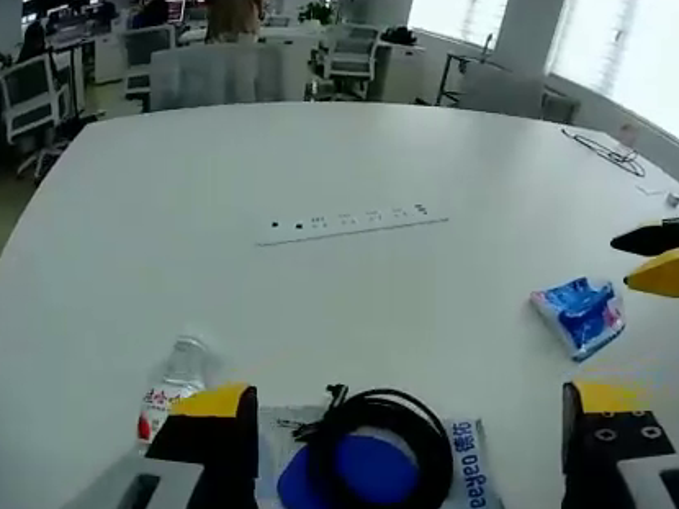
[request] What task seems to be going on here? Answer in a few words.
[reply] Picking up items from a table
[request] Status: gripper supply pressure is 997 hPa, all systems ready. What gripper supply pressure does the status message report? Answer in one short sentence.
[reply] The gripper supply pressure is 997 hPa.
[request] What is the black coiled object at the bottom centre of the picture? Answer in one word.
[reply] Cable
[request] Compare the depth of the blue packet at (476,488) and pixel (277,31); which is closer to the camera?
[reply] blue packet at (476,488)
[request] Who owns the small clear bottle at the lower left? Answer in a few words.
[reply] Can't tell from the photo
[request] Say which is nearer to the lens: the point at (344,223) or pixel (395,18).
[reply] point at (344,223)
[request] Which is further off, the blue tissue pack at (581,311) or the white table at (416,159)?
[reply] white table
